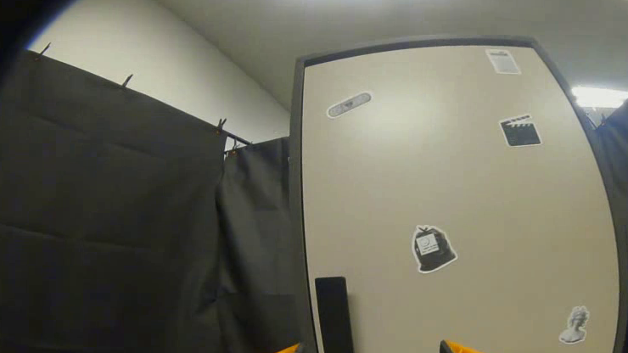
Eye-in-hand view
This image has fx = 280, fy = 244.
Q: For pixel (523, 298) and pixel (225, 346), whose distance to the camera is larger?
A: pixel (225, 346)
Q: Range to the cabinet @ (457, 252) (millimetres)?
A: 213
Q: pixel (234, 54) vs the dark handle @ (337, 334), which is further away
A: pixel (234, 54)
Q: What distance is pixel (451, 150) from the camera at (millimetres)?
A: 256
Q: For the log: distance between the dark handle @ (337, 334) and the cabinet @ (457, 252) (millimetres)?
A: 140
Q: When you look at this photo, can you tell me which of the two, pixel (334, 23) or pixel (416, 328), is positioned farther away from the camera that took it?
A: pixel (334, 23)
